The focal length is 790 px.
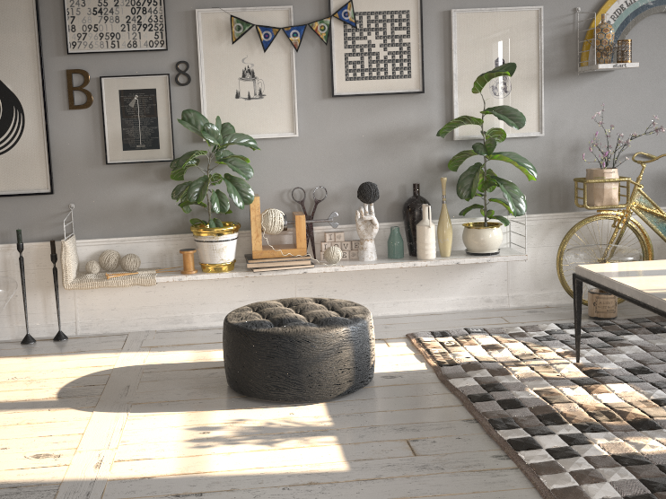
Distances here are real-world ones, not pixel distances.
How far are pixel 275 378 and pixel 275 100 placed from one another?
1.96m

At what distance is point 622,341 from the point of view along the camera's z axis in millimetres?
4308

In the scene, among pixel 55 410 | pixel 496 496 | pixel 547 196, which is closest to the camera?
pixel 496 496

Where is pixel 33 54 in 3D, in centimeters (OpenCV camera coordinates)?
(-177, -116, 457)

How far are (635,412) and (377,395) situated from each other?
3.54 ft

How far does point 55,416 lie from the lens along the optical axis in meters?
3.50

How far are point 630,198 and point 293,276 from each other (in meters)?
2.14

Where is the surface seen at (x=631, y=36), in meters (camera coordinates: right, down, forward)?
(1.88, -1.35, 5.08)

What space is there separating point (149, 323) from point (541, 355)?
7.69 feet

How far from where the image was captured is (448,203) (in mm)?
5084

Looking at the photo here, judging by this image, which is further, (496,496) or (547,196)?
(547,196)

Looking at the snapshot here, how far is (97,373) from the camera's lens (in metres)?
4.10

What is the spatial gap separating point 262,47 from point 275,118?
0.44m

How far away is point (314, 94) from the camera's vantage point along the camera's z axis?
4.86 metres

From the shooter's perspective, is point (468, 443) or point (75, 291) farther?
point (75, 291)

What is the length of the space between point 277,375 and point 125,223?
181cm

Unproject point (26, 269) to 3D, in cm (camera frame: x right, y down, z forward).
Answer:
(-188, 12, 478)

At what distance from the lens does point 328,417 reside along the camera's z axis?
3410mm

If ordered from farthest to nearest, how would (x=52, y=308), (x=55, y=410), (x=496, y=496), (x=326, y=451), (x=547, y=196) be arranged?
(x=547, y=196)
(x=52, y=308)
(x=55, y=410)
(x=326, y=451)
(x=496, y=496)

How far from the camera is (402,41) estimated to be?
486cm

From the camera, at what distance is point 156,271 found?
15.6 ft

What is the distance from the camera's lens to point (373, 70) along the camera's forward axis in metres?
4.87
